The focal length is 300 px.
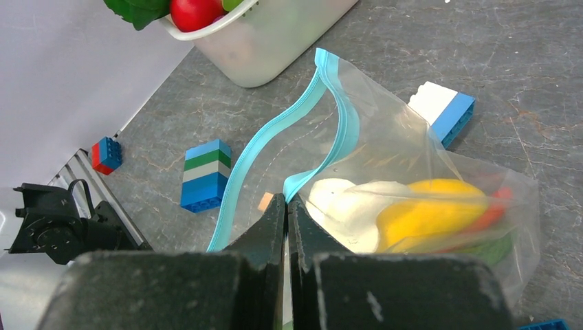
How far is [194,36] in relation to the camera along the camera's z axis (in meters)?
0.385

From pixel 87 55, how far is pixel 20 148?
23.3 centimetres

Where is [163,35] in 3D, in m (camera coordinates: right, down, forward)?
(-0.291, -0.300, 0.679)

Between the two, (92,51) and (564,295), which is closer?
(564,295)

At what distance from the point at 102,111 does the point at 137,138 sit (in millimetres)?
152

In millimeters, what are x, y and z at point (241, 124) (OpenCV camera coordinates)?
(-80, -69, 491)

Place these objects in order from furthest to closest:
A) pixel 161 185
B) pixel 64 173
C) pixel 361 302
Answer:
pixel 64 173, pixel 161 185, pixel 361 302

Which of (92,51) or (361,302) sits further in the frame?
(92,51)

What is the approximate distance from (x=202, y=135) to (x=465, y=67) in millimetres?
409

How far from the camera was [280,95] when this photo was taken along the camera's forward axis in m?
0.484

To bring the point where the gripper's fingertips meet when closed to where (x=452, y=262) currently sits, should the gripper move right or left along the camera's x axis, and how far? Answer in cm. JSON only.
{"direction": "right", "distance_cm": 2.0}

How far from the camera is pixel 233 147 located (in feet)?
1.563

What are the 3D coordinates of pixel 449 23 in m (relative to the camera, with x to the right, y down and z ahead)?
(0.223, -0.200, 0.412)

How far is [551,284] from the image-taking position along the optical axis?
0.823 ft

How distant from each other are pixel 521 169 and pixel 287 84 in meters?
0.336

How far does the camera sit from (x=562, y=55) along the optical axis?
330 mm

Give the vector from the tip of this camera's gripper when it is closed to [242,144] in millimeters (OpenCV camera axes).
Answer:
(-74, -50, 323)

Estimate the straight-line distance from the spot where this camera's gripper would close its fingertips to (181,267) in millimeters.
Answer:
117

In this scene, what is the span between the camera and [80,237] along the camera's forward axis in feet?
1.316

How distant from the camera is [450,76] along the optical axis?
0.375 meters

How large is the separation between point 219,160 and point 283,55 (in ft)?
0.634

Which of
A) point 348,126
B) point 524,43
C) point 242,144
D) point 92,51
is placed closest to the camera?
point 348,126

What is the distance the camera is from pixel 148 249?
1.490 ft

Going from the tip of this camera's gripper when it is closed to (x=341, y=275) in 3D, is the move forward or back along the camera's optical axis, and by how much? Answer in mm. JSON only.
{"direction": "back", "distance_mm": 117}

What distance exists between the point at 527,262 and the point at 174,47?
2.357 ft

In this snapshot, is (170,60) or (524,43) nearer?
(524,43)

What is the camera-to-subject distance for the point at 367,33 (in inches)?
18.38
